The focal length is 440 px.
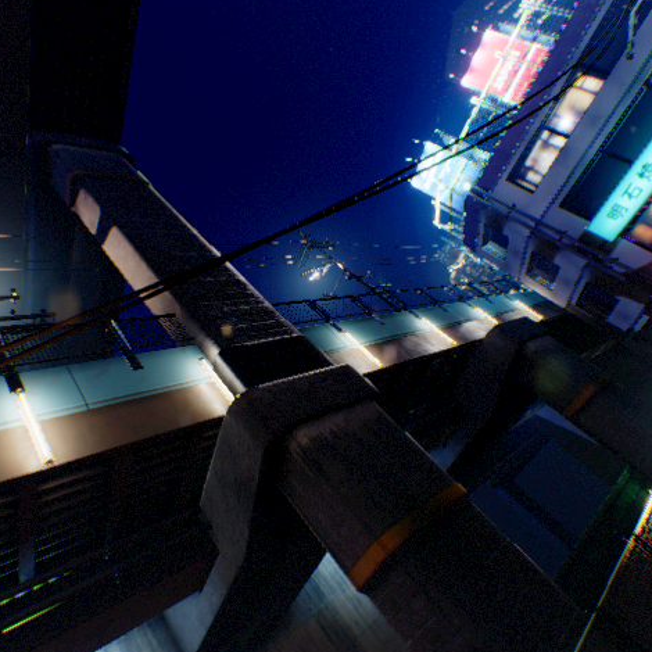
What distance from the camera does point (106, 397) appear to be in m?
9.24

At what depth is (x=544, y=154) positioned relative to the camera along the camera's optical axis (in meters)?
23.1

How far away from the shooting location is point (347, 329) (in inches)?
633

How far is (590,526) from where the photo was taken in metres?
30.0

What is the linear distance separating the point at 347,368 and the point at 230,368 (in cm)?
334

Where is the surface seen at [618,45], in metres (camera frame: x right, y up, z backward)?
(12.69, 12.25, -20.79)

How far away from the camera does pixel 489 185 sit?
2447cm

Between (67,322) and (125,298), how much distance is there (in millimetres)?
413

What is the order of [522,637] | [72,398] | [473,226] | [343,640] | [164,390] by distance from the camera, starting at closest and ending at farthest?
[522,637]
[72,398]
[164,390]
[343,640]
[473,226]

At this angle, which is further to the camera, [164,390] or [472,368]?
[472,368]

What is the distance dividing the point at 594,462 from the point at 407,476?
47.3 metres

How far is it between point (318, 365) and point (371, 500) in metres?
4.18

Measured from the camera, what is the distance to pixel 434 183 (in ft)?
92.5

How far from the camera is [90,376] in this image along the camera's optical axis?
9549 millimetres

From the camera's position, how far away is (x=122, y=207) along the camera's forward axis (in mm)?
15757

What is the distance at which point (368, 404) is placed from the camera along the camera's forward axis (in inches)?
454

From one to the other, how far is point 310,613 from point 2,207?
20258 mm

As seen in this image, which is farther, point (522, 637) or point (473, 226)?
point (473, 226)

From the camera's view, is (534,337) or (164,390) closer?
(164,390)

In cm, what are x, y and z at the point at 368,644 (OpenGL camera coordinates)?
(150, -1164, -1595)

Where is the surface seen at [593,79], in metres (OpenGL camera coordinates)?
(12.06, 11.16, -21.50)

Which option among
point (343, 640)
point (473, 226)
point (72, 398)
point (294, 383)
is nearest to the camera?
point (72, 398)

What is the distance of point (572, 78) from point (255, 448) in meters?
23.0
